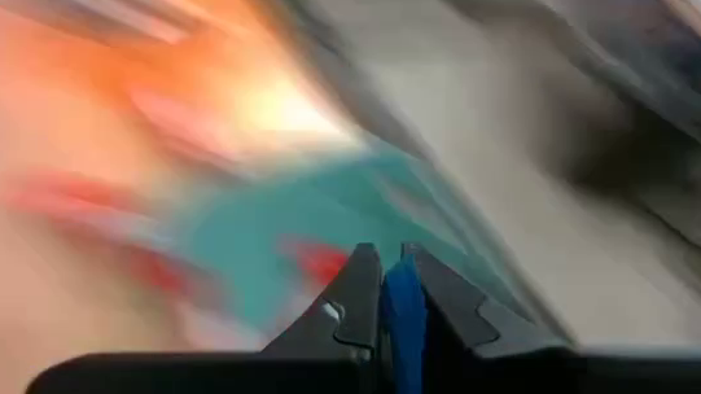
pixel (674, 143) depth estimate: 2.21 m
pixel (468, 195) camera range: 1.84 m
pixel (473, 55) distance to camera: 2.53 m
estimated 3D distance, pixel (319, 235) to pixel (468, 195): 1.58 m
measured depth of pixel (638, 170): 2.34 m
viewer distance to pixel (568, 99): 2.74 m
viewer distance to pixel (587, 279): 1.89 m
